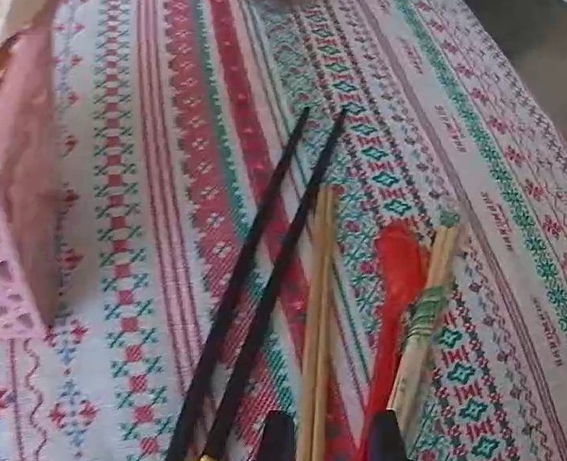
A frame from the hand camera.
The point at column 430, row 458 lies at roughly 180 millimeters from the camera.
The point at column 162, row 146 lies at roughly 229 millimeters from the camera.
The point at column 70, row 52 lies at roughly 243 millimeters from the camera.
The point at column 99, row 345 lies at roughly 169 millimeters from the camera.
